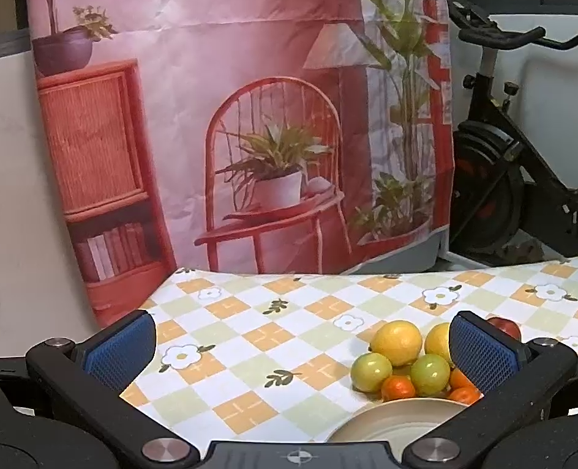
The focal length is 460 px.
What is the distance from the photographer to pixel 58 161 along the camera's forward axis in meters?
0.830

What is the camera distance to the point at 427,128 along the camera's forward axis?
4.658 ft

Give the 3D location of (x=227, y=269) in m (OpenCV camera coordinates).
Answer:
(-0.155, 0.088, 1.147)

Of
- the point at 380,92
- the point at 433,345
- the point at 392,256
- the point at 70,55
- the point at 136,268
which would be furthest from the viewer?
the point at 392,256

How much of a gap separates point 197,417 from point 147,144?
0.630 meters

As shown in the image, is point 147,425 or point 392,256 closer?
point 147,425

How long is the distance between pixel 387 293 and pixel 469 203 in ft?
3.449

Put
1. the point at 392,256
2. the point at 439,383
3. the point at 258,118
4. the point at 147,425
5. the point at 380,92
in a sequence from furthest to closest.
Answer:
the point at 392,256
the point at 380,92
the point at 258,118
the point at 439,383
the point at 147,425

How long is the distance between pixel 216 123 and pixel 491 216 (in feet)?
3.517

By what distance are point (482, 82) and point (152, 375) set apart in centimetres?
140.8

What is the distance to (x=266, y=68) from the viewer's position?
3.431 feet

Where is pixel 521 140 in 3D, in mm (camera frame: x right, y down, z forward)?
(789, -312, 1391)

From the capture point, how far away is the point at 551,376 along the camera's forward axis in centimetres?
7.8

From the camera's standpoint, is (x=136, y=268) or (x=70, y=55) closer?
(x=70, y=55)

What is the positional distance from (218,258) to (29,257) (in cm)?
53.3

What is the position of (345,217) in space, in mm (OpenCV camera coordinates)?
(162, -47, 1324)

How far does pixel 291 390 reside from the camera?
0.521 metres

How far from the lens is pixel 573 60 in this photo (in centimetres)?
134.0

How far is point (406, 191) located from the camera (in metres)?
1.439

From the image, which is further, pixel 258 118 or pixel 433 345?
pixel 258 118

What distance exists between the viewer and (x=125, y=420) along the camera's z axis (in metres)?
0.070

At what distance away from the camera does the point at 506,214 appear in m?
1.511

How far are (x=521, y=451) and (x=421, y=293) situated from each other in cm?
66.3
